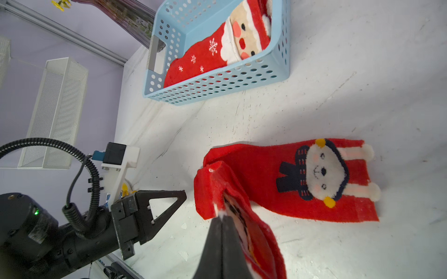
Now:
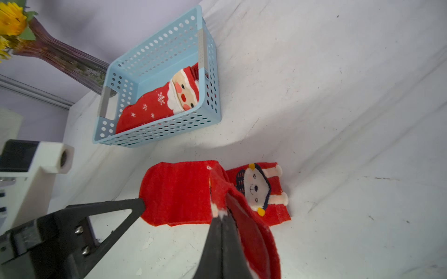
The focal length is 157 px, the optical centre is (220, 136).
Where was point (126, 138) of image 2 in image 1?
[173, 94]
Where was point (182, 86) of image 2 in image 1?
[242, 26]
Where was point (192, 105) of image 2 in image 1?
[253, 54]
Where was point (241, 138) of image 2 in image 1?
[318, 102]
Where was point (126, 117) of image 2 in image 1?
[173, 71]
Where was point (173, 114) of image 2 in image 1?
[227, 65]
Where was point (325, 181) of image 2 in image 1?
out of view
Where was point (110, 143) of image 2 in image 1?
[159, 98]
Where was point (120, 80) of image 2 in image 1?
[167, 28]
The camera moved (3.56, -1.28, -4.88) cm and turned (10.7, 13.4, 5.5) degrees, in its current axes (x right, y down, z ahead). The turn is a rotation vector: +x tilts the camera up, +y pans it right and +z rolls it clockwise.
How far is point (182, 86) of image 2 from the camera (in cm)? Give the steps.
Same point in image 1: (242, 26)
Lens distortion: small, but non-square pixels can throw off triangulation
Depth by eye ≈ 28.9 cm
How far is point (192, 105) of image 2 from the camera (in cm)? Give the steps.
Same point in image 1: (253, 54)
Lens distortion: small, but non-square pixels can throw off triangulation
Depth by eye ≈ 29.3 cm
